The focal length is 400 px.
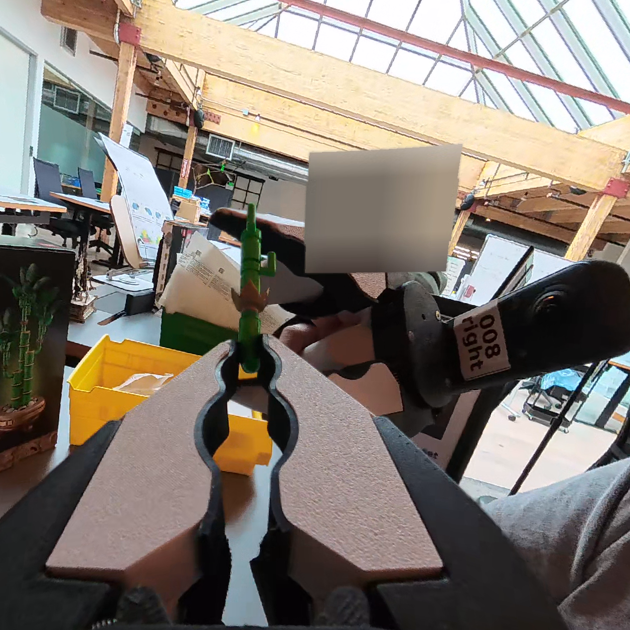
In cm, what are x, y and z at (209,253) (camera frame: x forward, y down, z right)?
(81.7, -11.7, -21.8)

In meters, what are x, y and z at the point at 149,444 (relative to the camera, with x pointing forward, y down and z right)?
(0.080, 0.028, -0.036)

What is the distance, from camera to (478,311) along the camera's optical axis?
246mm

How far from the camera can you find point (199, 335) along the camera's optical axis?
2.903 feet

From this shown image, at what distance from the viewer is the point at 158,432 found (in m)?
0.084

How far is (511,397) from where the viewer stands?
15.839ft

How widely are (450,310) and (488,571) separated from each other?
614mm

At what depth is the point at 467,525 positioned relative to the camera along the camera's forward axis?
0.071 metres

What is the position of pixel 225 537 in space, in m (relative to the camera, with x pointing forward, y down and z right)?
(0.423, 0.259, -0.104)

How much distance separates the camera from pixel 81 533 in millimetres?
59

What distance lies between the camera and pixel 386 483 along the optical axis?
77mm

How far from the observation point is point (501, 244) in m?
3.851

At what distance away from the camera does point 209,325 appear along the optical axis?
878 millimetres
